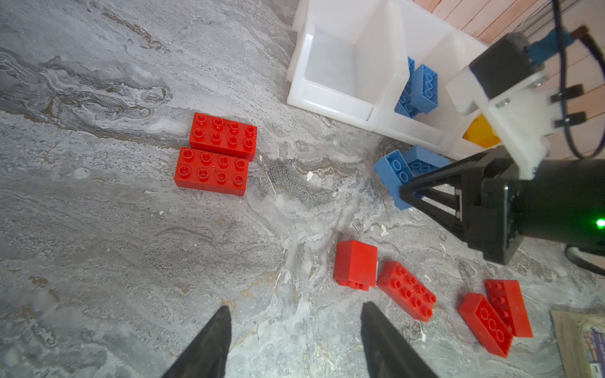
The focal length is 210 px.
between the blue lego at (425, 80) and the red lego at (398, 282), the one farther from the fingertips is the blue lego.
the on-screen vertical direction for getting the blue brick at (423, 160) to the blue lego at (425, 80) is up
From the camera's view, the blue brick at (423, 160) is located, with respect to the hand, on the right.
